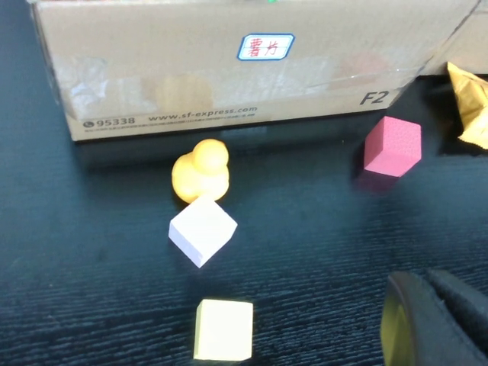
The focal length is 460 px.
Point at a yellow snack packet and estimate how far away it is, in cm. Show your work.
Position in the image: (470, 88)
Edge pixels: (467, 72), (479, 145)
Apparent size = √((479 − 467)² + (145 − 72)²) = 74 px
Physical size ≈ 8.3 cm
Distance from the camera = focal length × physical size ÷ apparent size = 460 × 8.3 ÷ 74 = 51.6 cm
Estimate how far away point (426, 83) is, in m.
0.507
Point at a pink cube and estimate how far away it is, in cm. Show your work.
Position in the image: (393, 142)
Edge pixels: (366, 140), (421, 153)
Apparent size = √((421 − 366)² + (153 − 140)²) = 57 px
Physical size ≈ 5.3 cm
Distance from the camera = focal length × physical size ÷ apparent size = 460 × 5.3 ÷ 57 = 42.8 cm
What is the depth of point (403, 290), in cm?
9.9
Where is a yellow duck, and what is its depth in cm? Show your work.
Position in the image: (200, 171)
Edge pixels: (172, 171), (228, 171)
Apparent size = 228 − 172 = 56 px
Physical size ≈ 4.6 cm
Distance from the camera = focal length × physical size ÷ apparent size = 460 × 4.6 ÷ 56 = 37.8 cm
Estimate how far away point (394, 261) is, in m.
0.404
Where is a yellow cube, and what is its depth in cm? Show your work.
Position in the image: (224, 322)
Edge pixels: (196, 328), (251, 332)
Apparent size = √((251 − 196)² + (332 − 328)²) = 55 px
Physical size ≈ 3.9 cm
Distance from the camera = focal length × physical size ÷ apparent size = 460 × 3.9 ÷ 55 = 32.6 cm
